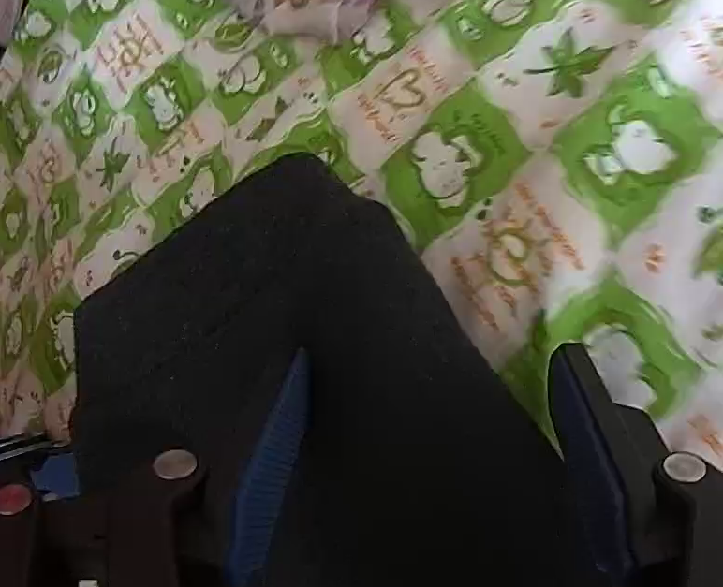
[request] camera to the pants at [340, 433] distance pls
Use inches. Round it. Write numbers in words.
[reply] Five inches.
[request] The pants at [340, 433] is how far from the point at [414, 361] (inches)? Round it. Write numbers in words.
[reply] One inch.
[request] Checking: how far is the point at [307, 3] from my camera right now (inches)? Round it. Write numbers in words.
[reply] Nine inches.
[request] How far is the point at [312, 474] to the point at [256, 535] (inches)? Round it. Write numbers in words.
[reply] Two inches.
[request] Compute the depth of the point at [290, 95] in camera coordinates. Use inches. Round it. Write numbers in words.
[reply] Nine inches.
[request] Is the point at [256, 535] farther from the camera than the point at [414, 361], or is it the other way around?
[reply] The point at [414, 361].
